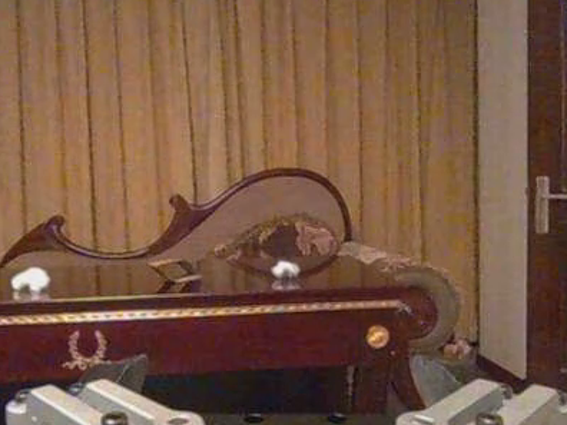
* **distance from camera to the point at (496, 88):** 2.69 m
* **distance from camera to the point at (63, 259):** 2.47 m
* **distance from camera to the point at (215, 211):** 2.61 m
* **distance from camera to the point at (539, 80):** 2.36 m
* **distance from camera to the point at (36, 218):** 2.99 m
